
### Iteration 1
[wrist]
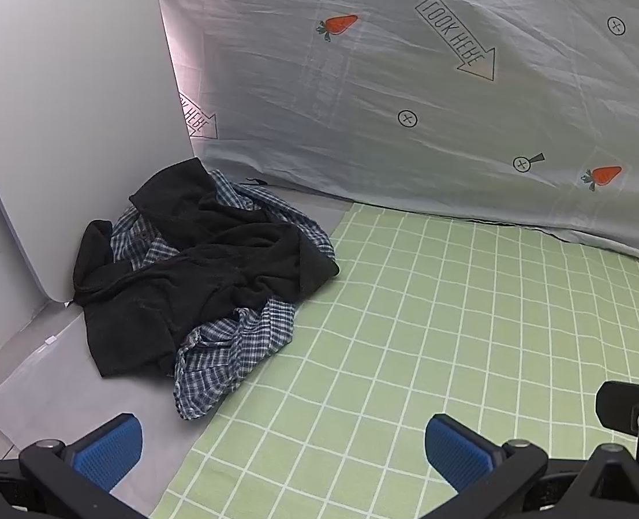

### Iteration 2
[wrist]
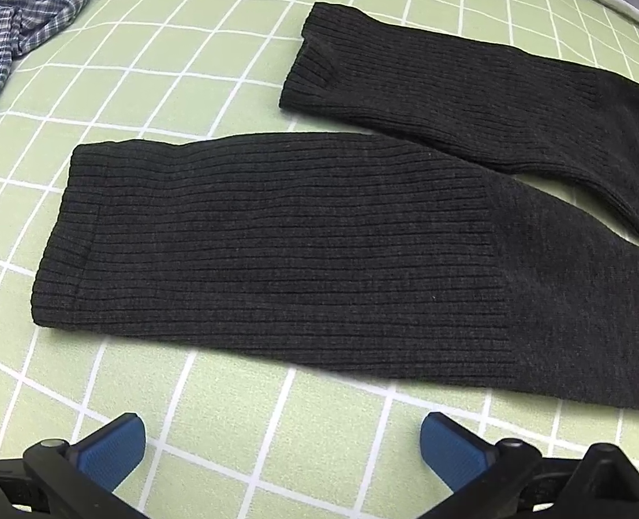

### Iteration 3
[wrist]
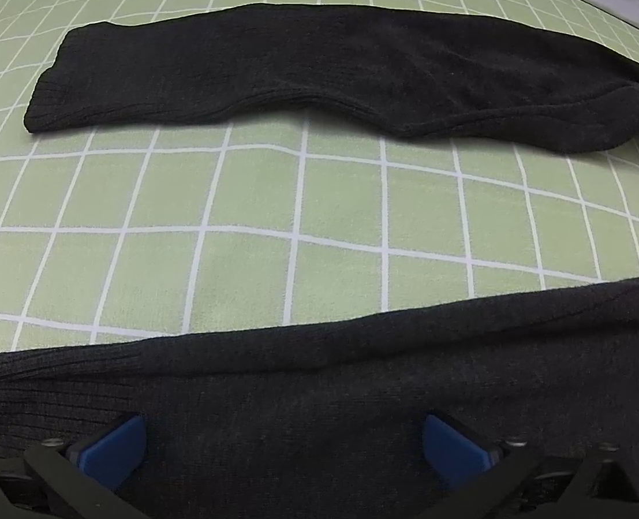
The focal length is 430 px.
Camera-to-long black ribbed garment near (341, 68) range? ~226 mm
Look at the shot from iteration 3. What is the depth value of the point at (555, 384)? ~147 mm
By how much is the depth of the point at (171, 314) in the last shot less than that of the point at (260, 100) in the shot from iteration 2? 60 mm
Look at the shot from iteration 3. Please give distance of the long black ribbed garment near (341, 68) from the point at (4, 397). ~233 mm
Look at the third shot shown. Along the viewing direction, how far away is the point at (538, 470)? ~80 mm
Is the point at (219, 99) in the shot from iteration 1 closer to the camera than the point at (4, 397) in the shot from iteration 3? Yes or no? No
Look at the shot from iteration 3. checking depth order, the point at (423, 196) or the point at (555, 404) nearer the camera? The point at (555, 404)
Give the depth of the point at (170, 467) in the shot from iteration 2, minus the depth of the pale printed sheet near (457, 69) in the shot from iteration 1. -423 mm
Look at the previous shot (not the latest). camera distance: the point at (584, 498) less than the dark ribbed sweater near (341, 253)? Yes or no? Yes
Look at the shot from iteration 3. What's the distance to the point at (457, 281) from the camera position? ~177 mm
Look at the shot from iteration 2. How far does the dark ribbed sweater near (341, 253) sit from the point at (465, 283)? ~52 mm
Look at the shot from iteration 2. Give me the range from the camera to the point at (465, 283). ~168 mm
